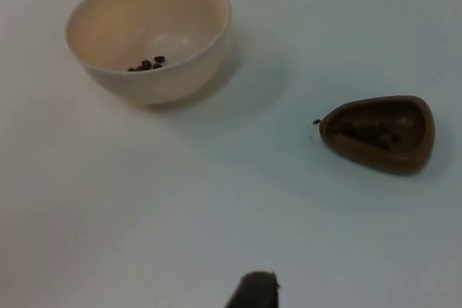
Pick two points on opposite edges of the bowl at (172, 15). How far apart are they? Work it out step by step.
Real size ≈ 13.6 cm
Edge pixels: (67, 37), (227, 37)
Size in pixels = 227 - 67 = 160 px
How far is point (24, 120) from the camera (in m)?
0.55
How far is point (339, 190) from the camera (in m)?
0.48
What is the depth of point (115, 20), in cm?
57.5
